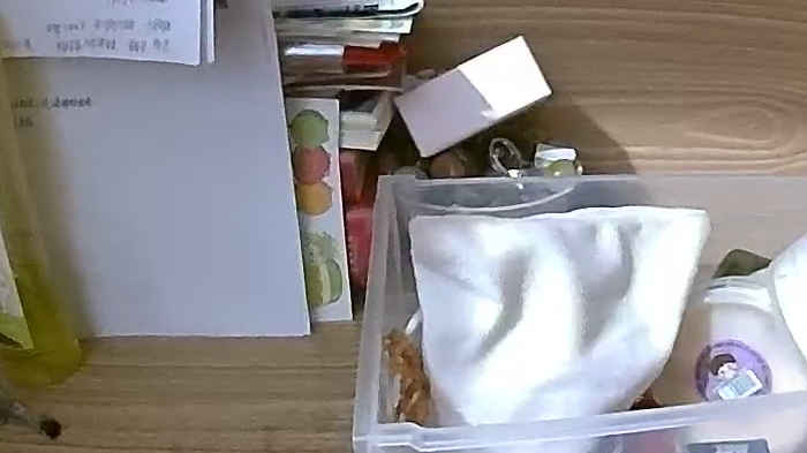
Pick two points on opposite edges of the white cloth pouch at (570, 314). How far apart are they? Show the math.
Physical size ≈ 8.1 cm
Endpoints: (422, 321), (683, 310)
Size in pixels = √((683 - 422)² + (321 - 310)²) = 261 px
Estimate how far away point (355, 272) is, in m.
0.337
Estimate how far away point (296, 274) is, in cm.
31.5
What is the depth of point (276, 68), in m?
0.266
